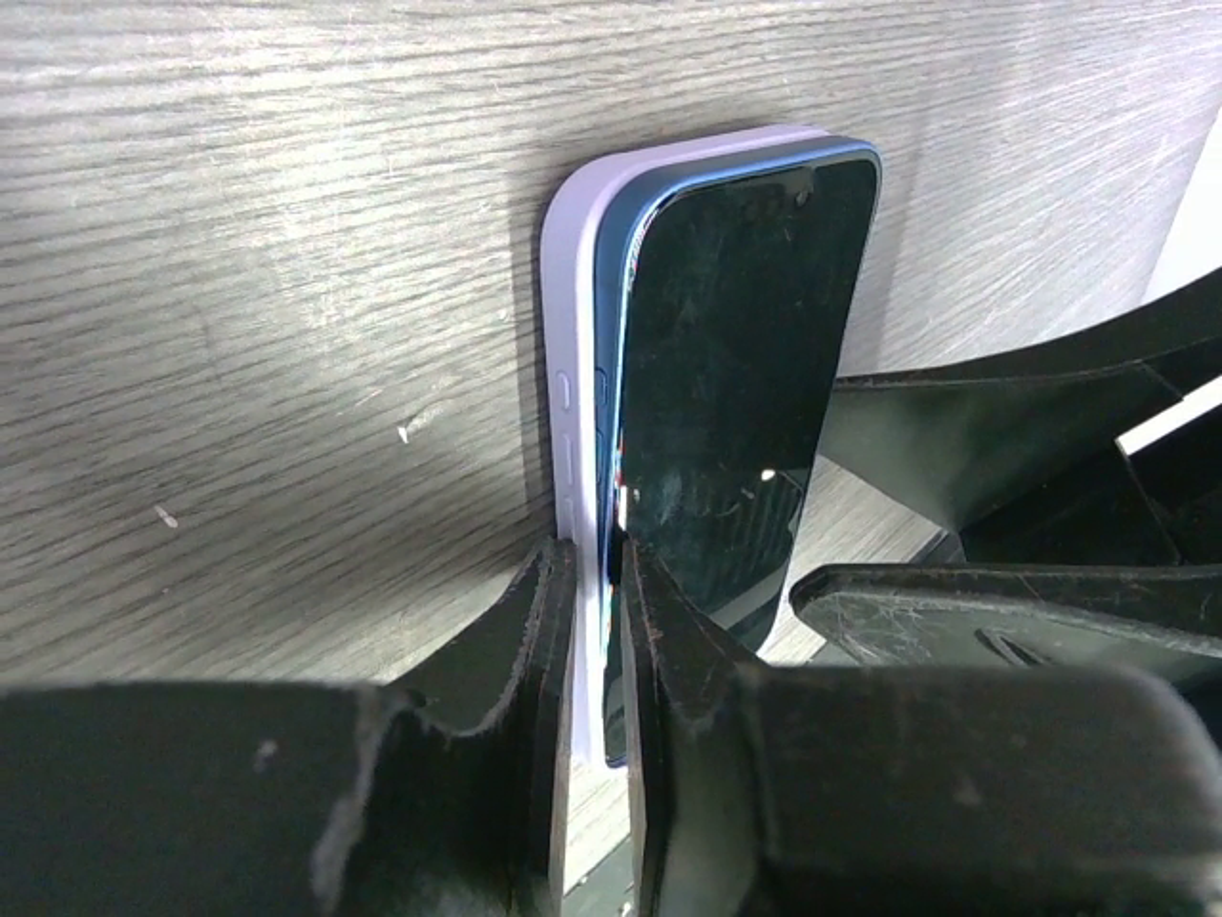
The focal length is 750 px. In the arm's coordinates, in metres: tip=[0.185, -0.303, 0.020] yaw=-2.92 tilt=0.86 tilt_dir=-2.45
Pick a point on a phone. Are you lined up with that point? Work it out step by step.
Phone: at (736, 365)
Spot straight below the gripper: (563, 534)
Error right in the picture ≈ 0.026 m
Error up in the picture ≈ 0.035 m
Picture right, in the arm's axes = (cos(yaw), sin(yaw)) = (cos(-2.92), sin(-2.92)) = (-0.976, -0.220)
Picture up, in the arm's axes = (-sin(yaw), cos(yaw)) = (0.220, -0.976)
Move = error right · picture right + error up · picture up = 0.026 · (-0.976, -0.220) + 0.035 · (0.220, -0.976) = (-0.018, -0.040) m
Target = tip + move = (0.185, -0.303) + (-0.018, -0.040) = (0.167, -0.343) m
Distance to move = √((-0.018)² + (-0.040)²) = 0.044 m
Lined up (within 0.02 m)? 0.044 ≥ 0.02, so no
